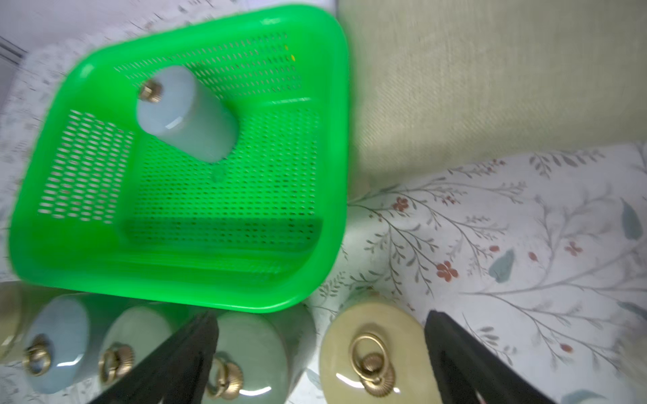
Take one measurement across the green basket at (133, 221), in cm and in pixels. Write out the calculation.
Real size ≈ 27.0 cm
Edge pixels: (169, 301), (200, 24)
Apparent size = √((200 − 169)² + (301 − 24)²) = 279 px
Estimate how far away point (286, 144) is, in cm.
30.7
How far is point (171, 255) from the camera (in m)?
0.29
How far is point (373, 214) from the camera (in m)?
0.26
